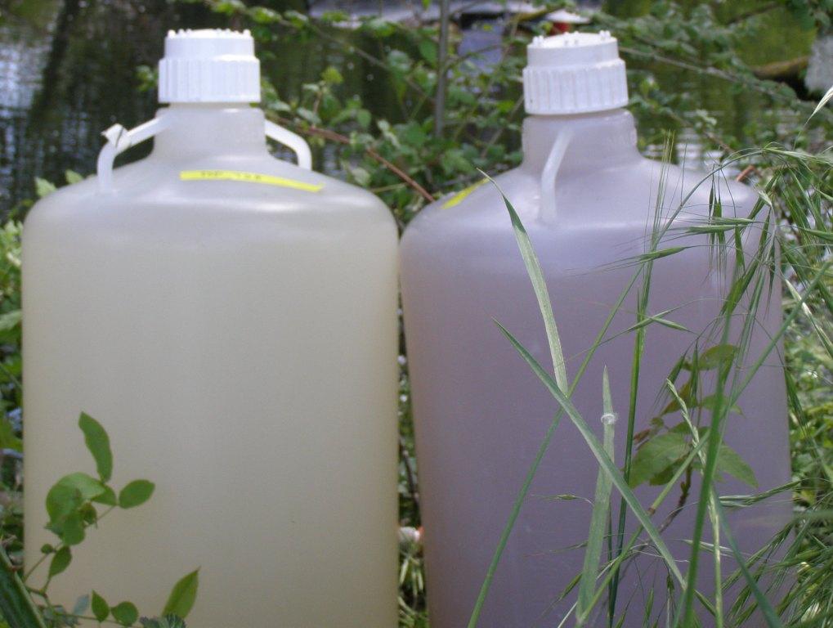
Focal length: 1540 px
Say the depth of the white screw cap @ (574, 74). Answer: 1.50m
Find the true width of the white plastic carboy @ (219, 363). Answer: 0.37m
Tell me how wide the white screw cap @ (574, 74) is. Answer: 0.10m
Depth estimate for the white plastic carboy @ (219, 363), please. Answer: 1.49m
